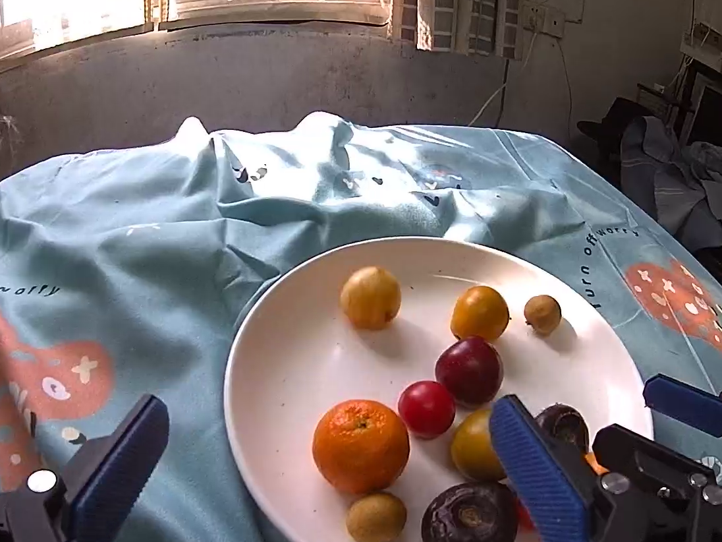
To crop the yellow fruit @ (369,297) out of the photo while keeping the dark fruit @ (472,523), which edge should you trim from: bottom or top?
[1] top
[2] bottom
[1] top

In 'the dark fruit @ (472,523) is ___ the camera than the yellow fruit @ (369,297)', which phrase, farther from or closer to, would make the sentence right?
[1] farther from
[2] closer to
[2] closer to

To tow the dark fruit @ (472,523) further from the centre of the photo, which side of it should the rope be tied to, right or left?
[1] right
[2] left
[1] right

